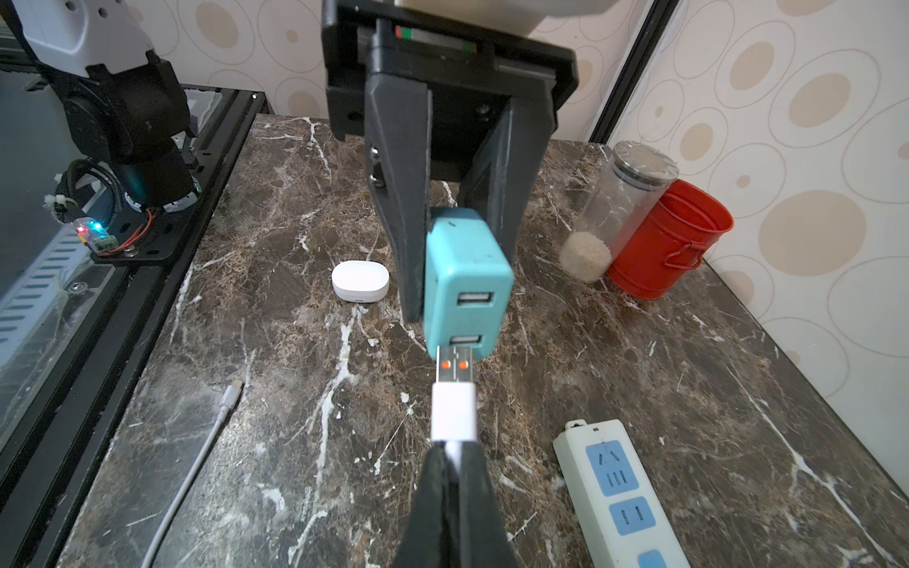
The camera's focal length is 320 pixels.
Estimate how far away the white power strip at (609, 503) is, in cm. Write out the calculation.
Real size ≈ 6.3 cm
Opposite edges: (578, 518), (651, 484)
Size in pixels = √((651 − 578)² + (518 − 484)²) = 81 px
Depth = focal length × real size ÷ size in pixels = 320 × 6.3 ÷ 81 = 24.9 cm
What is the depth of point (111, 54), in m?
0.265
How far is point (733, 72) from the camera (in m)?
0.500
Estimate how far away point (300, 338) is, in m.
0.312
